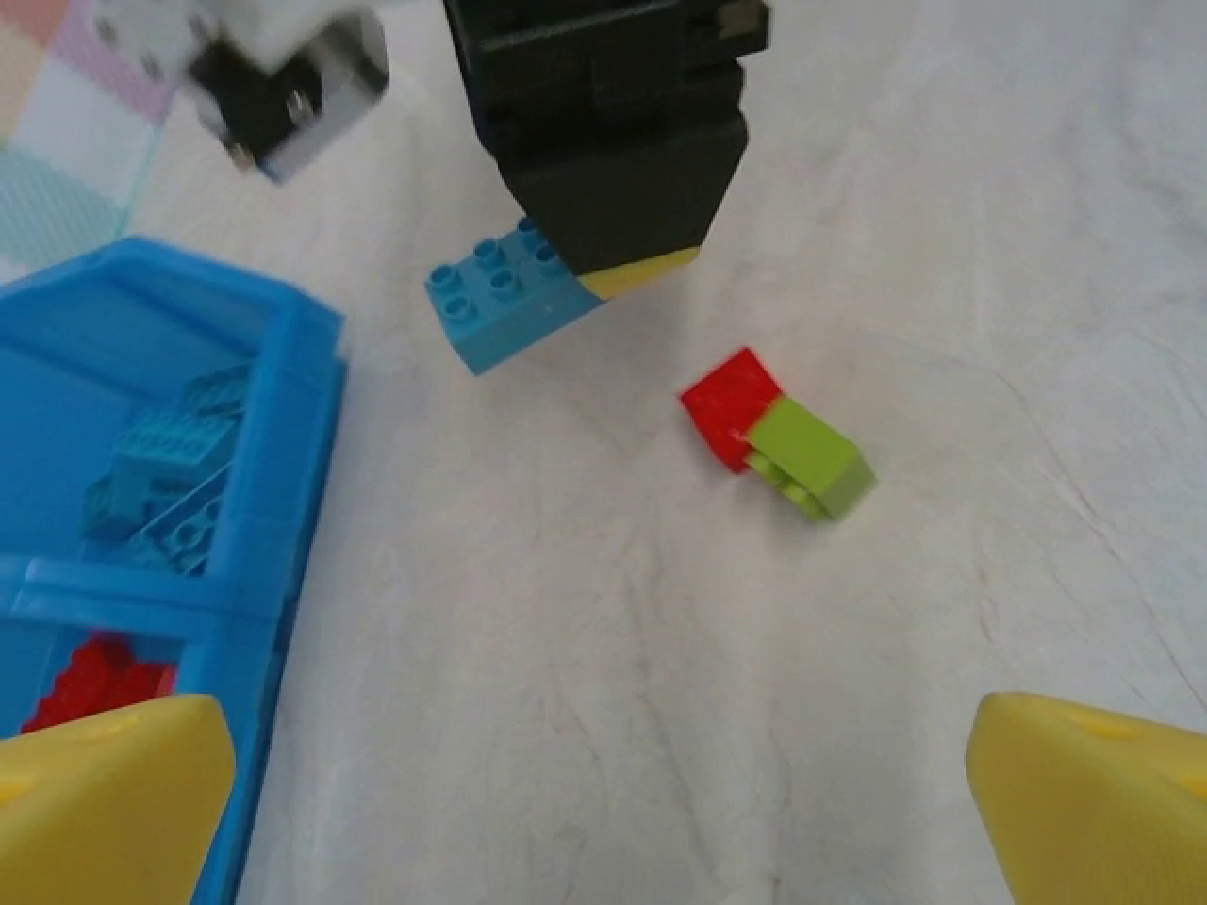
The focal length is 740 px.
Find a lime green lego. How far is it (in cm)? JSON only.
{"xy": [806, 460], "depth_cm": 22.6}
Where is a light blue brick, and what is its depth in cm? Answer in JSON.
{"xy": [513, 293], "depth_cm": 22.3}
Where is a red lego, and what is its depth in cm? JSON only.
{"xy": [736, 394], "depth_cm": 25.9}
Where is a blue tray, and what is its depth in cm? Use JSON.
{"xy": [119, 325], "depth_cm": 37.9}
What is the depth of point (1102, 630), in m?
0.202
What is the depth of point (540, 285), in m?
0.223
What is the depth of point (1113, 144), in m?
0.243
